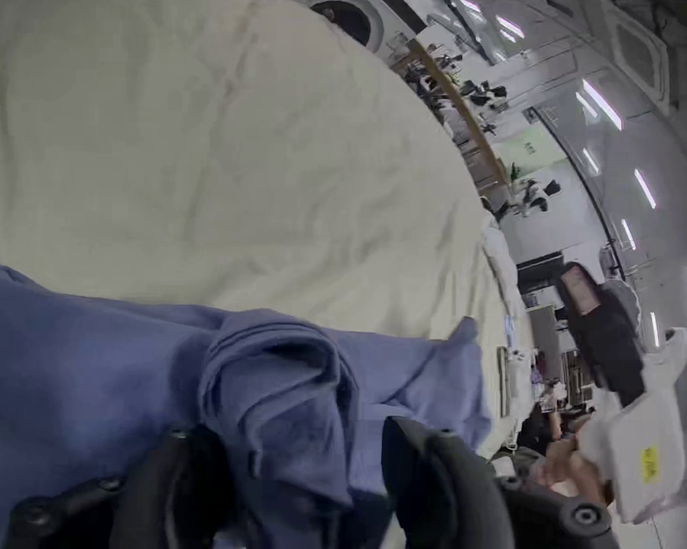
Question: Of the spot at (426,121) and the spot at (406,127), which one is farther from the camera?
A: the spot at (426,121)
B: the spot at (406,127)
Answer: A

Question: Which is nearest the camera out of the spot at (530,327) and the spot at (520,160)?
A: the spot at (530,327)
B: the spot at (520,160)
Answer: A

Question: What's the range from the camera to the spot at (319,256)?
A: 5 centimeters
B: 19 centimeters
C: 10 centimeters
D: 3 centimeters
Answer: B

